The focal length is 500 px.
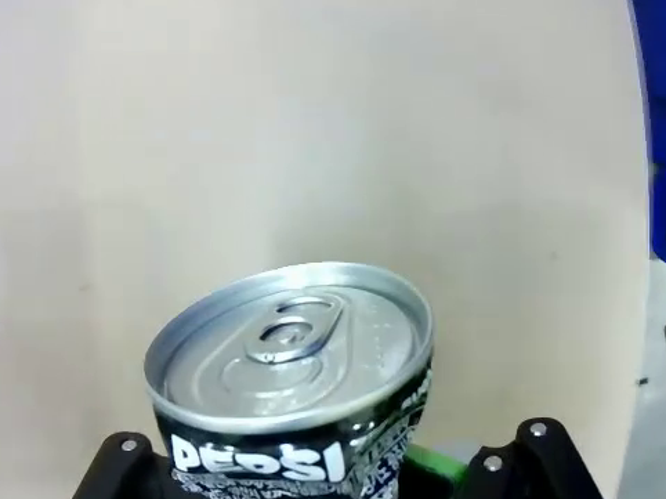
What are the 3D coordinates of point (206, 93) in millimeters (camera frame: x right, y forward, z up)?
(-45, 170, 56)

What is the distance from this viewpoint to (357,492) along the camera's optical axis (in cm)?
8.2

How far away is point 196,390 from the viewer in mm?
87

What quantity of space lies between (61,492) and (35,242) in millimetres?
115

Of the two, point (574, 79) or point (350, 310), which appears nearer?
point (350, 310)

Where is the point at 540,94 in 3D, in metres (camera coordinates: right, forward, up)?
(0.079, 0.171, 0.059)

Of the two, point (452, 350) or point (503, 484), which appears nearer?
point (503, 484)

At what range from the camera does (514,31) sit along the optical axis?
0.168 metres

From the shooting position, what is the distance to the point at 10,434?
0.182m

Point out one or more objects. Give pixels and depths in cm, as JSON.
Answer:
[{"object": "can", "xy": [292, 405], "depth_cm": 8.0}]

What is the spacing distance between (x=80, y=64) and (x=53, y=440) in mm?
158

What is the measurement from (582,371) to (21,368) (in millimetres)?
235

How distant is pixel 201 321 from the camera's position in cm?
10.7

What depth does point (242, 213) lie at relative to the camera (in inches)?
6.87

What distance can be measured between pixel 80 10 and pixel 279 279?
144mm

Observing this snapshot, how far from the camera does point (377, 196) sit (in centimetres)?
17.5

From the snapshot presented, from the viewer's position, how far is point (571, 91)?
0.562ft

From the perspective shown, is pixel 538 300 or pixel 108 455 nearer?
pixel 108 455
